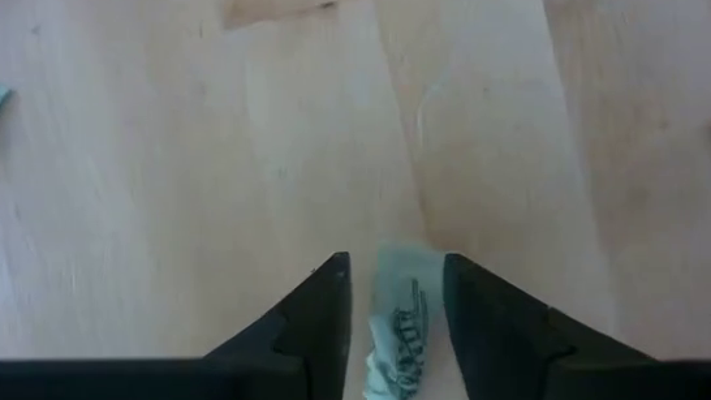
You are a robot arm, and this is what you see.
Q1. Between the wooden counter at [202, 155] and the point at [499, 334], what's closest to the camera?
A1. the point at [499, 334]

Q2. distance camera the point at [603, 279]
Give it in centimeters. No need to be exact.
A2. 12 centimeters

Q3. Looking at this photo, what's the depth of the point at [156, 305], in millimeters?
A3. 123 millimeters

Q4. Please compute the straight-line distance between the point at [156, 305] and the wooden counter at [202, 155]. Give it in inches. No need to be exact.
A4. 2 inches

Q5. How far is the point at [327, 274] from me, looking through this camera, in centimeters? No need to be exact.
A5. 9 centimeters

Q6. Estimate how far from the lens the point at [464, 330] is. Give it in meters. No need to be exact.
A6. 0.09 meters

